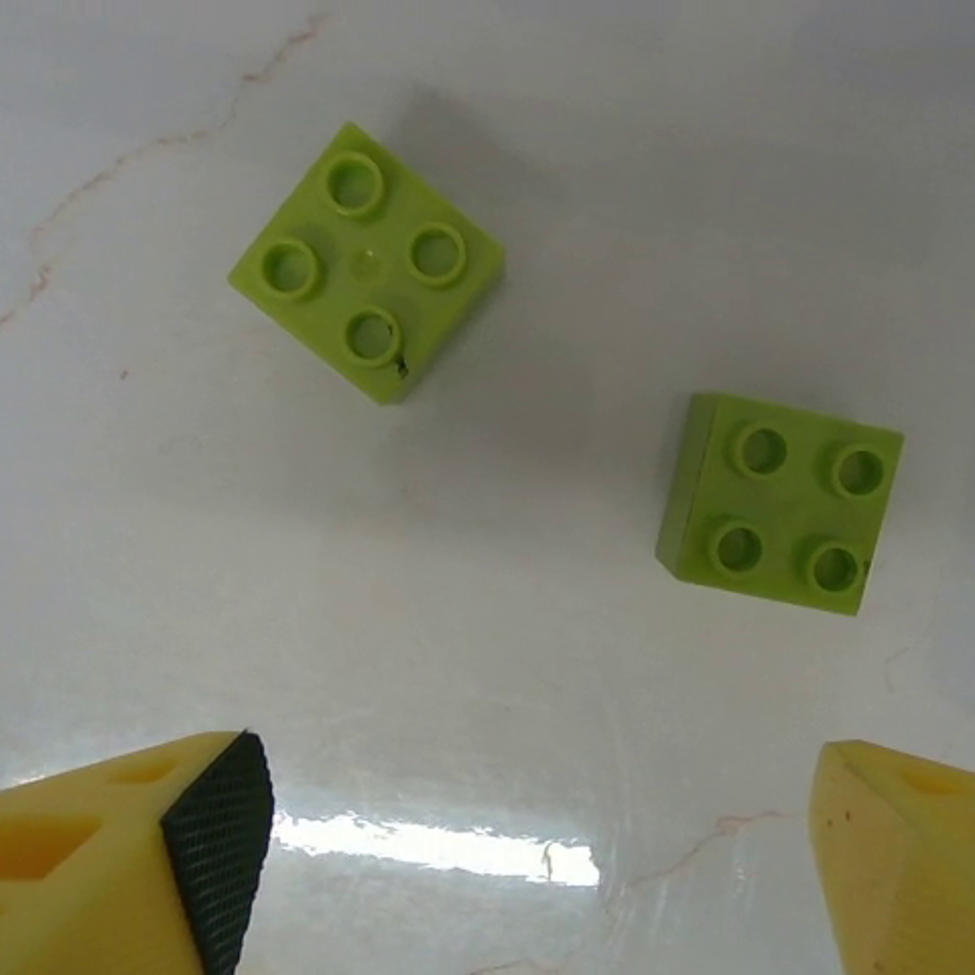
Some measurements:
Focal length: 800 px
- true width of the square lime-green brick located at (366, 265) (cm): 3.2
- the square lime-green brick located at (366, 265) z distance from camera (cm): 12.3
